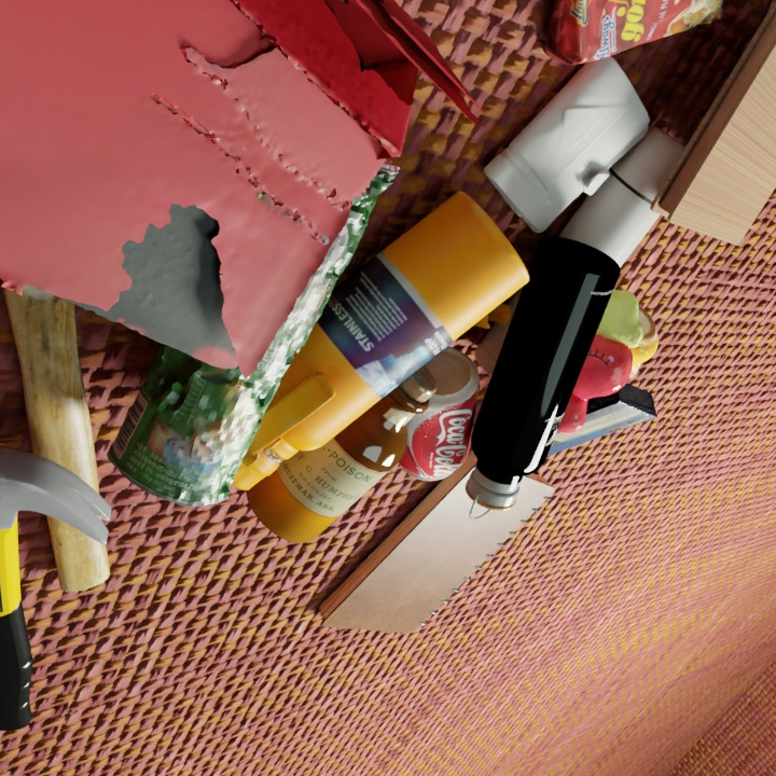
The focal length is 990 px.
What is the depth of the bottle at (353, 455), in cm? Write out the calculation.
Opposite edges: (261, 522), (436, 380)
True size across the line of sight ≈ 16.1 cm
Size in pixels = √((436 - 261)² + (522 - 380)²) = 225 px
Distance = focal length × true size / size in pixels = 990 × 16.1 / 225 = 70.8 cm
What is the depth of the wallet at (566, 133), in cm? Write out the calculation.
Opposite edges: (631, 83), (510, 208)
True size across the line of sight ≈ 11.9 cm
Size in pixels = √((631 - 510)² + (208 - 83)²) = 174 px
Distance = focal length × true size / size in pixels = 990 × 11.9 / 174 = 67.7 cm
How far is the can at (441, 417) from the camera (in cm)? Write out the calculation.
Opposite edges: (453, 348), (429, 481)
True size across the line of sight ≈ 10.5 cm
Size in pixels = √((453 - 429)² + (481 - 348)²) = 135 px
Distance = focal length × true size / size in pixels = 990 × 10.5 / 135 = 77.0 cm
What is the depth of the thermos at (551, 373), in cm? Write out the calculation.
Opposite edges: (587, 244), (482, 506)
True size across the line of sight ≈ 21.2 cm
Size in pixels = √((587 - 482)² + (506 - 244)²) = 282 px
Distance = focal length × true size / size in pixels = 990 × 21.2 / 282 = 74.4 cm
